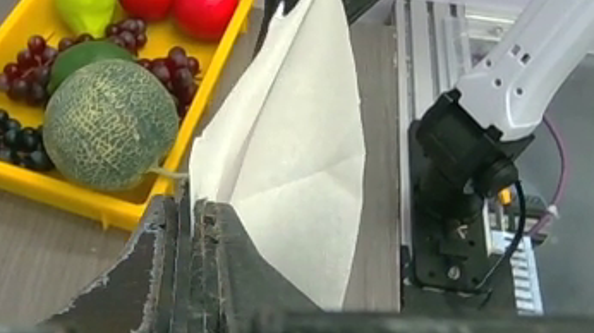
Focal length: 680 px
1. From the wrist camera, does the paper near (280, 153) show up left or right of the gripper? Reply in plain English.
To center on the paper near (280, 153), the arm must translate right.
